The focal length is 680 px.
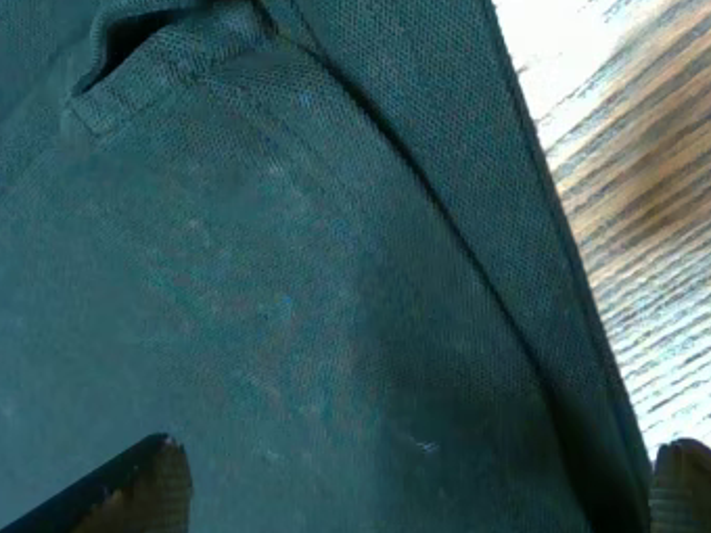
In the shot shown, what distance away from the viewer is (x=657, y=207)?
119 mm

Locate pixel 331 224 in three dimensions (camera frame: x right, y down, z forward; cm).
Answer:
(-0.5, -0.9, 14.6)

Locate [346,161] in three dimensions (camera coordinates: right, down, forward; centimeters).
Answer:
(-0.2, -2.1, 13.8)

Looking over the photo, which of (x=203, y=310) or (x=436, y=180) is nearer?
(x=436, y=180)

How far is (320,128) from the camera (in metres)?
0.138

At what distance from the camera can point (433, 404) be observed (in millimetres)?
152

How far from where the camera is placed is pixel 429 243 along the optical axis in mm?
138

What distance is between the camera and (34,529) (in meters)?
0.070

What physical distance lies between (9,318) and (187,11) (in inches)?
4.12

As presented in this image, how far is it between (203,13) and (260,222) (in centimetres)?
4.5

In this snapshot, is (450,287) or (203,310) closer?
(450,287)

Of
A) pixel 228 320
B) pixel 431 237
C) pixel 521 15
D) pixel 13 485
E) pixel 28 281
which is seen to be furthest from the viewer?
pixel 13 485

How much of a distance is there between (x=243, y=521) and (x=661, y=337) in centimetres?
12.0

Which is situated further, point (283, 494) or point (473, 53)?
point (283, 494)

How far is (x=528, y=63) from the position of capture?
0.119m

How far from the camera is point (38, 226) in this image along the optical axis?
179 mm

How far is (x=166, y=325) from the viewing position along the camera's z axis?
0.174 meters

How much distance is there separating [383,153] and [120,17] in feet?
0.211

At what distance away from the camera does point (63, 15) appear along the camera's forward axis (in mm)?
154

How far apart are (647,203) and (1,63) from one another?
0.149 metres

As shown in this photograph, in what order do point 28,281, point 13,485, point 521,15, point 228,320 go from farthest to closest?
point 13,485
point 28,281
point 228,320
point 521,15

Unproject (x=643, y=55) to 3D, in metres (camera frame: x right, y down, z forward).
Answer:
(0.050, -0.037, 0.111)

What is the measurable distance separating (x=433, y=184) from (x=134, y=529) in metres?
0.079
